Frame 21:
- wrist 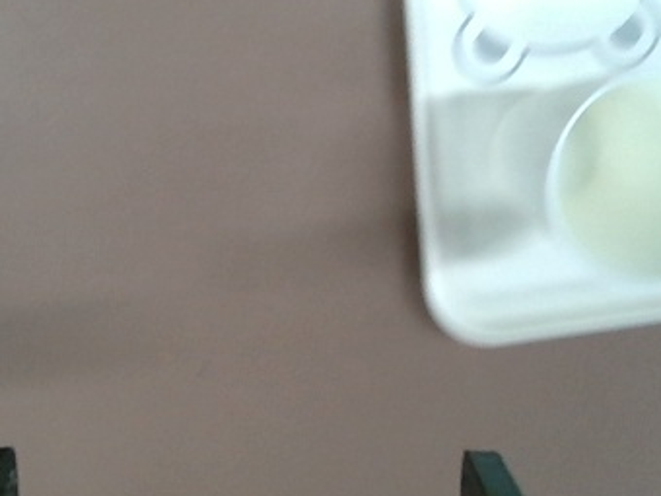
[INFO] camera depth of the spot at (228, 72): 31.4 cm
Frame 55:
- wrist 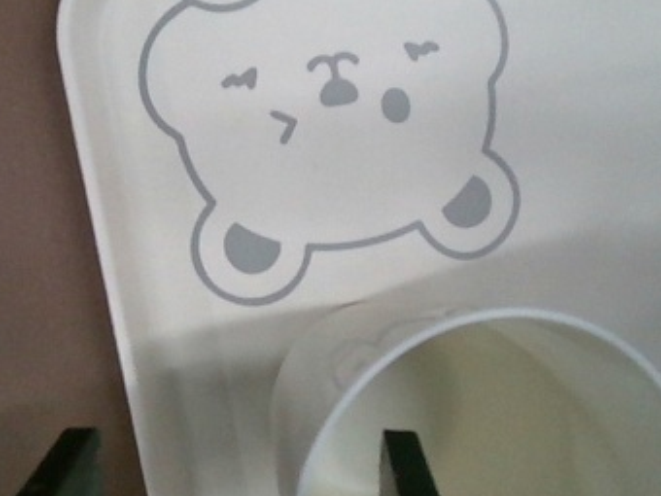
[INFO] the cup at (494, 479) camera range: 20.7 cm
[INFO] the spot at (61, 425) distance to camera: 19.5 cm
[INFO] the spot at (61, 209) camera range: 19.2 cm
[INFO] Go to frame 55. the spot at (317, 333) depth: 20.2 cm
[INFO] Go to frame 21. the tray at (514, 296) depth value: 35.7 cm
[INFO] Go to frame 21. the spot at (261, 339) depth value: 34.6 cm
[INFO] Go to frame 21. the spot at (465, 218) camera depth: 34.4 cm
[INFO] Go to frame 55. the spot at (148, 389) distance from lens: 19.7 cm
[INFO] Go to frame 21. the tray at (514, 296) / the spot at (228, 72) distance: 16.6 cm
